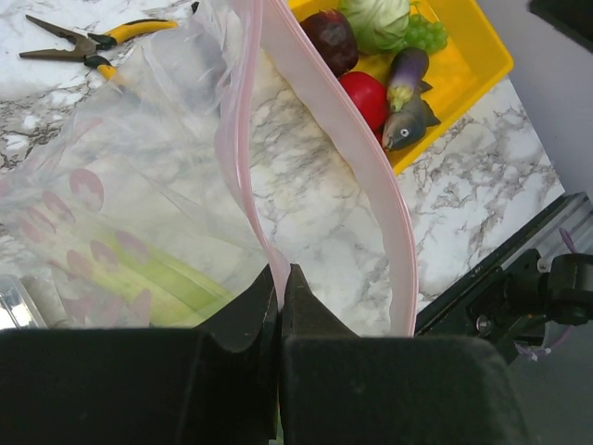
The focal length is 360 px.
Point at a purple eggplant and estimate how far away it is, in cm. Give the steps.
Location: (409, 69)
Endpoints: (390, 72), (419, 86)
Span in the image = √((419 - 390)² + (86 - 72)²) = 32 px
True span ≈ 4.1 cm
Depth = focal length × true span / span in the image = 360 × 4.1 / 32 = 46.1 cm
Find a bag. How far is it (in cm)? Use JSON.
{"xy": [139, 206], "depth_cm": 36.6}
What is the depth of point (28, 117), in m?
0.353
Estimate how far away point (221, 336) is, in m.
0.074
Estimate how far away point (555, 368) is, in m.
0.592
